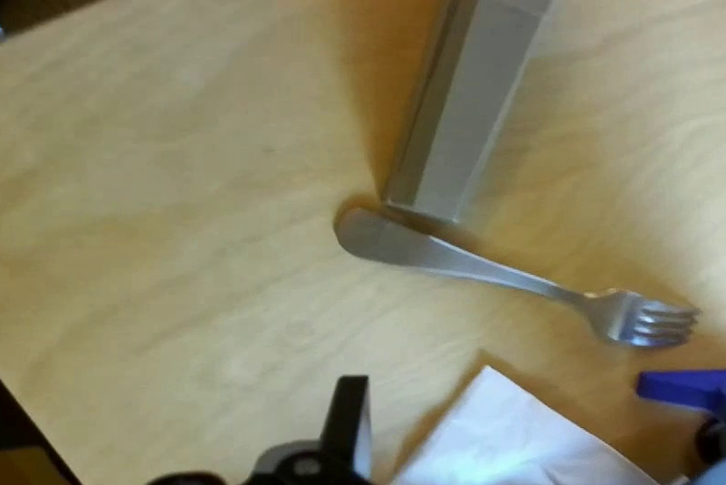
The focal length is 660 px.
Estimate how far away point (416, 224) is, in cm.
34.1
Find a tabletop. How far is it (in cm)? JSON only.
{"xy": [205, 221], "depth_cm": 32.5}
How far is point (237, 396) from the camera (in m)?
0.366
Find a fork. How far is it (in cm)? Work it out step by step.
Position in the image: (503, 275)
Endpoints: (340, 218), (690, 336)
Size in the image = sqrt((690 - 340)^2 + (336 - 218)^2) = 369 px
Physical size: about 20.8 cm
Distance from the camera = focal length * physical size / size in the image = 660 * 20.8 / 369 = 37.2 cm
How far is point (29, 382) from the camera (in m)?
0.346
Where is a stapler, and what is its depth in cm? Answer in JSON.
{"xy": [471, 101], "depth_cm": 27.2}
